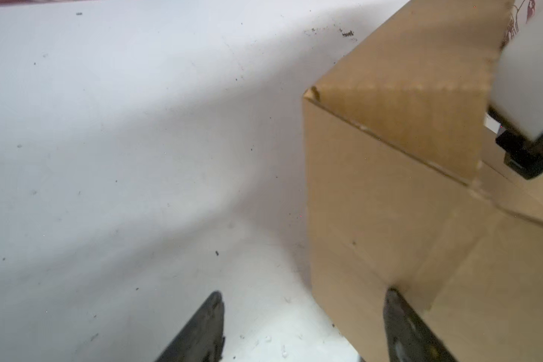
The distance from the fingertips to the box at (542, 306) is 0.071 metres.
